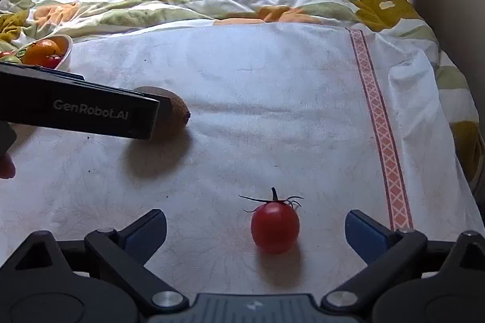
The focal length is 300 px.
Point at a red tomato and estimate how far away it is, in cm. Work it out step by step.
Pixel: (274, 220)
Endpoints: (251, 227), (299, 227)
Size in pixels = 299 − 251 = 48 px
Real size ≈ 3.1 cm
Depth = focal length × real size ÷ size in pixels = 300 × 3.1 ÷ 48 = 19.4 cm
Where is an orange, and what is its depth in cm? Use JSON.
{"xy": [38, 53], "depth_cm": 32.4}
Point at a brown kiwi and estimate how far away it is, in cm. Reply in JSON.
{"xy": [168, 127], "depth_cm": 24.8}
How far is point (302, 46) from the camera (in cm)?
34.8
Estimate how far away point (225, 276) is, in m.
0.18
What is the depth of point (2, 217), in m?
0.21
